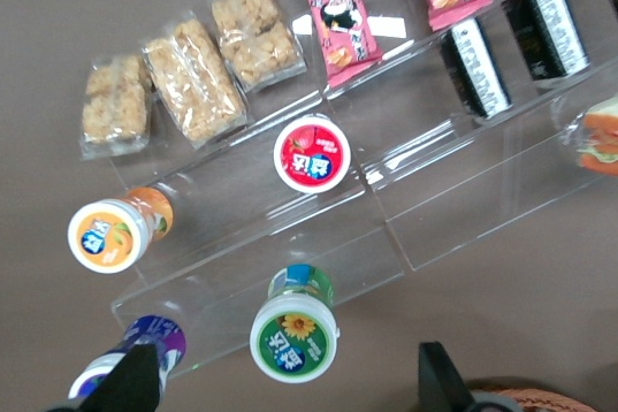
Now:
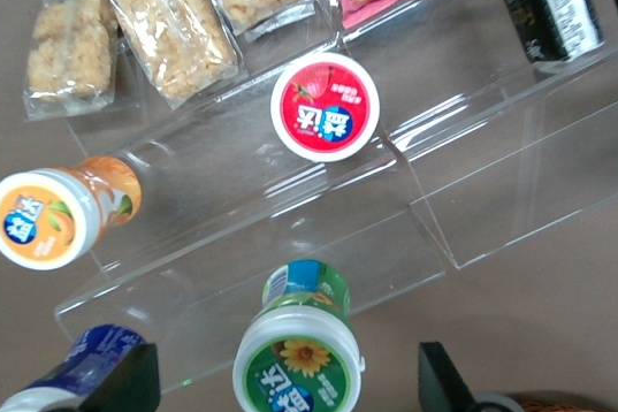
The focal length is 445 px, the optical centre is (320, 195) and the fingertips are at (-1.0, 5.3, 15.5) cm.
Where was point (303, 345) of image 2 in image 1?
[297, 318]
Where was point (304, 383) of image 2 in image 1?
[298, 345]
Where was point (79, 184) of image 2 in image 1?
[135, 210]
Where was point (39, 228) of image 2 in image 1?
[107, 242]
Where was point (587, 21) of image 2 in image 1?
[499, 90]
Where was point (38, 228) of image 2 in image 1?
[106, 242]
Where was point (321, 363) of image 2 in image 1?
[309, 330]
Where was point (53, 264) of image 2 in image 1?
[116, 268]
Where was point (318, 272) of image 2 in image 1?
[308, 272]
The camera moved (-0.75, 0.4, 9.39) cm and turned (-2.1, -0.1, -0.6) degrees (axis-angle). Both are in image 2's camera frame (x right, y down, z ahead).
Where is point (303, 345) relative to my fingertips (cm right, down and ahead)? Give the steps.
Same point in image 1: (297, 318)
Lens distortion: small
Corrected for the turn = (297, 318) rotated by (2.1, 0.1, 0.6) degrees = (297, 300)
Shift in y = 300 − 345 = -45 px
Pixels from centre = 300 − 195 = 105 px
Depth = (focal length × move down − pixels from centre × move ahead) ÷ shift = (445 × 0.4 − 105 × 9.39) ÷ (-45) = (178 − 985.95) ÷ (-45) = -807.95 ÷ (-45) = 18.0 cm
Right of the camera = (x − centre x) × depth ÷ focal length = (303 − 320) × 18.0 ÷ 445 = -0.7 cm
Down from the camera = (y − centre y) × depth ÷ focal length = (345 − 195) × 18.0 ÷ 445 = 6.1 cm
Offset = (right, down, depth) − fingertips = (-0.7, 6.1, 18.0) − (-1.0, 5.3, 15.5) = (0.3, 0.8, 2.5) cm
Between the fingers? no
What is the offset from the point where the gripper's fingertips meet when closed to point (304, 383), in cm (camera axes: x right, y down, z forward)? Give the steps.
Same point in image 1: (298, 345)
Lens distortion: small
Corrected for the turn = (298, 345) rotated by (2.1, 0.1, 0.6) degrees = (298, 327)
Shift in y = 327 − 383 = -56 px
Pixels from centre = 327 − 195 = 132 px
Depth = (focal length × move down − pixels from centre × move ahead) ÷ shift = (445 × 0.4 − 132 × 9.39) ÷ (-56) = (178 − 1239.48) ÷ (-56) = -1061.48 ÷ (-56) = 19.0 cm
Right of the camera = (x − centre x) × depth ÷ focal length = (304 − 320) × 19.0 ÷ 445 = -0.7 cm
Down from the camera = (y − centre y) × depth ÷ focal length = (383 − 195) × 19.0 ÷ 445 = 8.0 cm
Offset = (right, down, depth) − fingertips = (-0.7, 8.0, 19.0) − (-1.0, 5.3, 15.5) = (0.3, 2.7, 3.5) cm
Between the fingers? no
